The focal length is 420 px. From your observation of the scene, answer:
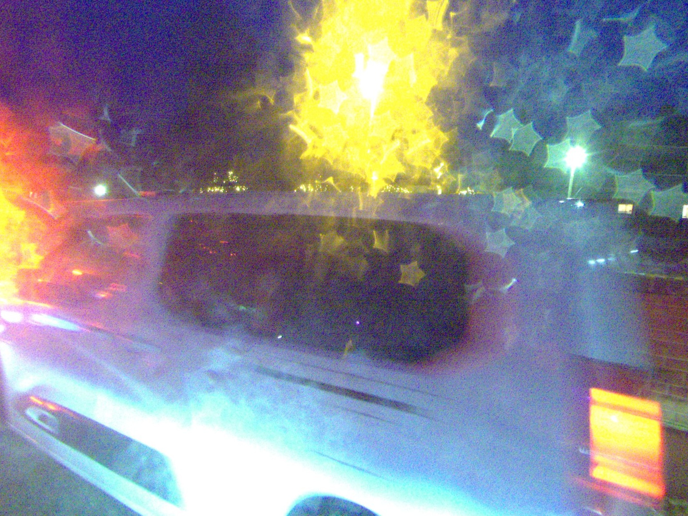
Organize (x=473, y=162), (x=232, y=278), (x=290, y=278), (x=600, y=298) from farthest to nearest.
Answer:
(x=232, y=278) > (x=290, y=278) > (x=473, y=162) > (x=600, y=298)

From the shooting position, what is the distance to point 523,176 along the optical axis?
1.27 metres

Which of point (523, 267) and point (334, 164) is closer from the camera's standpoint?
point (523, 267)

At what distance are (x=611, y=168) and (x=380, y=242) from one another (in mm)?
719

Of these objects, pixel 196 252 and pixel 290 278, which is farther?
pixel 196 252

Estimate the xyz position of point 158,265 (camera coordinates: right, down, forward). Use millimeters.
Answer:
(-915, 39, 2100)

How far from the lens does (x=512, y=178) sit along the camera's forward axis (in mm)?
1349

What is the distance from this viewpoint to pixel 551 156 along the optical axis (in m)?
1.25

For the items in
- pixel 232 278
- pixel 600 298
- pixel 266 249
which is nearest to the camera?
pixel 600 298

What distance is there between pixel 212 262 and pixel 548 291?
4.76 feet

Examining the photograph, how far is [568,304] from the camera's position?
3.64 feet

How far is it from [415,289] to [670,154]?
0.76m

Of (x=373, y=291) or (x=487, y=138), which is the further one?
(x=373, y=291)

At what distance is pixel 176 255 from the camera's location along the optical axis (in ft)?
6.91

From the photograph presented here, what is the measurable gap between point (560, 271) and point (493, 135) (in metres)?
0.45

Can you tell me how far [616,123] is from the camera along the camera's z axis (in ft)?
3.66

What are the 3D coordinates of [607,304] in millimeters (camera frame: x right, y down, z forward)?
(715, 121, 1142)

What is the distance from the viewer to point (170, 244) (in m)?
2.16

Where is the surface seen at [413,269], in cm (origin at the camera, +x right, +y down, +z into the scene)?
(23, 4, 140)

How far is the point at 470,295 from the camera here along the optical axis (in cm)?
132

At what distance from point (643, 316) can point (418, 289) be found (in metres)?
0.61

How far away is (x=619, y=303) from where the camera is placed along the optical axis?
1.03 meters

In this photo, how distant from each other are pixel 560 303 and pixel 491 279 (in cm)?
22
